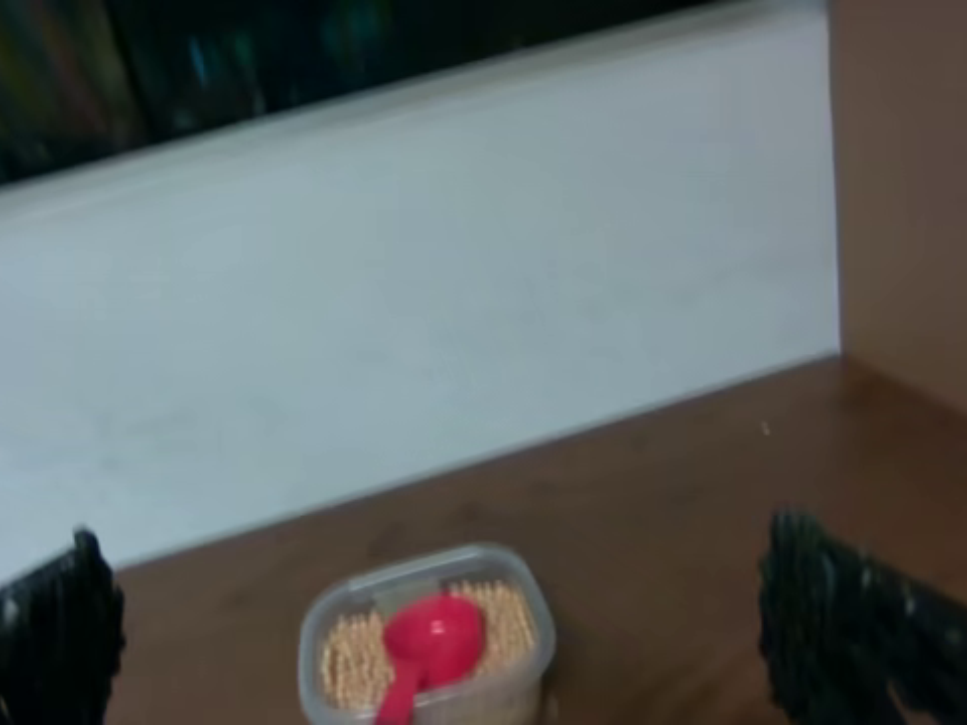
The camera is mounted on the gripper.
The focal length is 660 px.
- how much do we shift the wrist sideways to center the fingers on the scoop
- 0.007 m right
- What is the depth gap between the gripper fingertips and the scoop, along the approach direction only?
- 0.232 m
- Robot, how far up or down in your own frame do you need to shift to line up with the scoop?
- 0.253 m down
